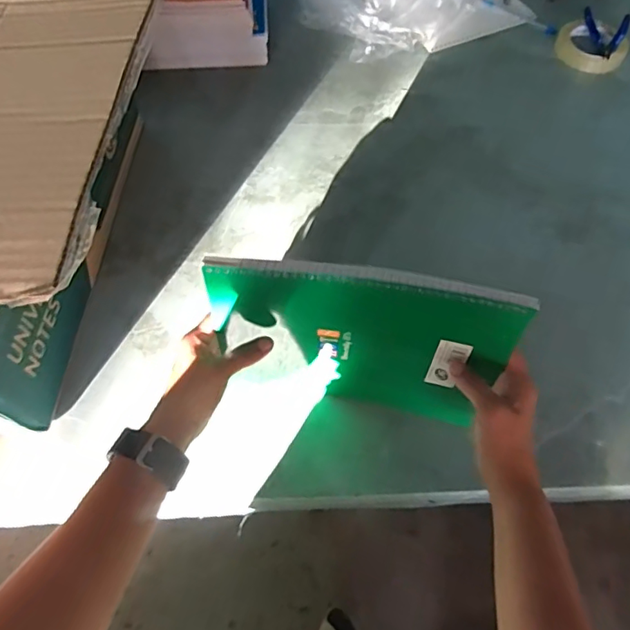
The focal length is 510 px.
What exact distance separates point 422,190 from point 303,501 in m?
0.40

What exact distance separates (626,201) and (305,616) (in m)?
1.08

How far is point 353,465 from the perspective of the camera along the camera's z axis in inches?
20.34

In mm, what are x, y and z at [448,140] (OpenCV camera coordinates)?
(183, -240, 679)

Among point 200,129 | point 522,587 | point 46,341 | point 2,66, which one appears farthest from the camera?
point 200,129

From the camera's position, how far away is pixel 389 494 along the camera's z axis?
50.6 centimetres

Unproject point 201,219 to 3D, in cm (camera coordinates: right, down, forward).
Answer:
(-14.2, -12.3, 64.6)

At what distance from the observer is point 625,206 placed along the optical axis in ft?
2.11

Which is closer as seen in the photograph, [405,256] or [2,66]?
[2,66]

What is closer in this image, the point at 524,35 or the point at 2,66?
the point at 2,66

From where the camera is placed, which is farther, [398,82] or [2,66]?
[398,82]

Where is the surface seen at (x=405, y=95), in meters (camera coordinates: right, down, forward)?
(0.135, -0.326, 0.734)

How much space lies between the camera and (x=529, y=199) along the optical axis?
0.65 m

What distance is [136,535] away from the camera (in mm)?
390

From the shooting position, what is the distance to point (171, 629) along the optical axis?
118.1 centimetres

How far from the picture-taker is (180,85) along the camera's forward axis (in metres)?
0.72

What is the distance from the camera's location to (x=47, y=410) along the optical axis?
1.710 feet

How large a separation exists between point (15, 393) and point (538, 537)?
1.426 feet

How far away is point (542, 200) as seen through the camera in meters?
0.65

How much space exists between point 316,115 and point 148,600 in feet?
3.58

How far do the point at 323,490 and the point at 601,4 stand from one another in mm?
893

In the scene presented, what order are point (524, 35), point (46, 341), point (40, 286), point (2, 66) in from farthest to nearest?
1. point (524, 35)
2. point (46, 341)
3. point (2, 66)
4. point (40, 286)

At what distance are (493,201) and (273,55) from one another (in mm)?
408
